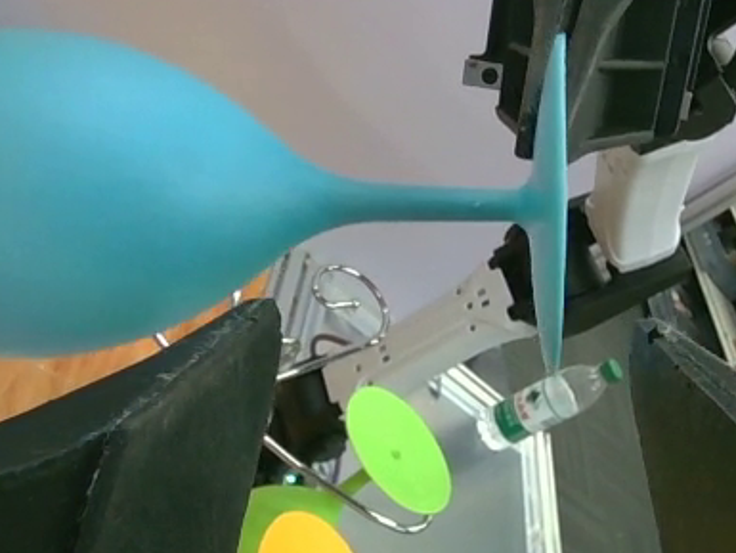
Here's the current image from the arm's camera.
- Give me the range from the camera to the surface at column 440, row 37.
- Approximately 79.4 cm
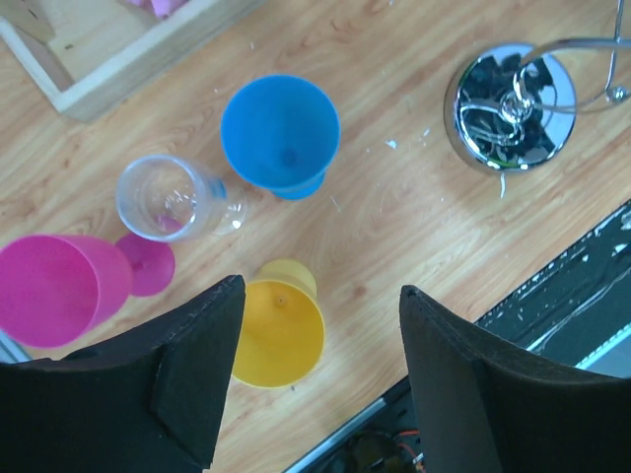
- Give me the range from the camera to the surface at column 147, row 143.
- Approximately 43.2 cm
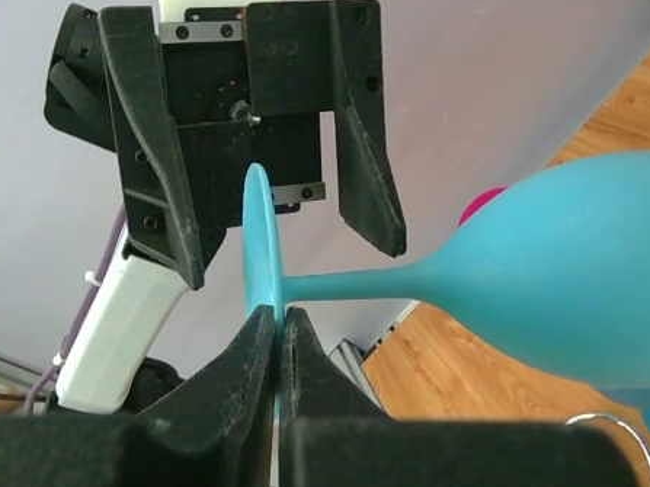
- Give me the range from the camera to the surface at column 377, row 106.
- Approximately 24.2 cm
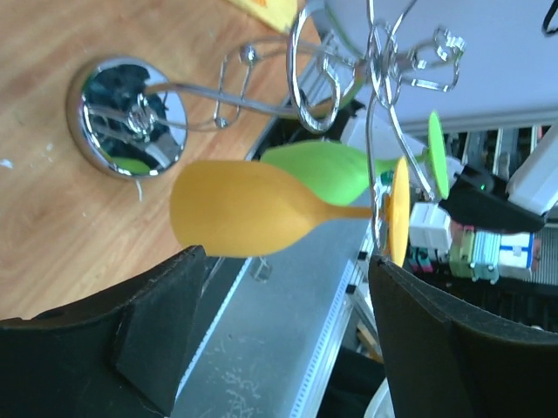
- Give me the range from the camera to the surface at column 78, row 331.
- Approximately 6.0 cm
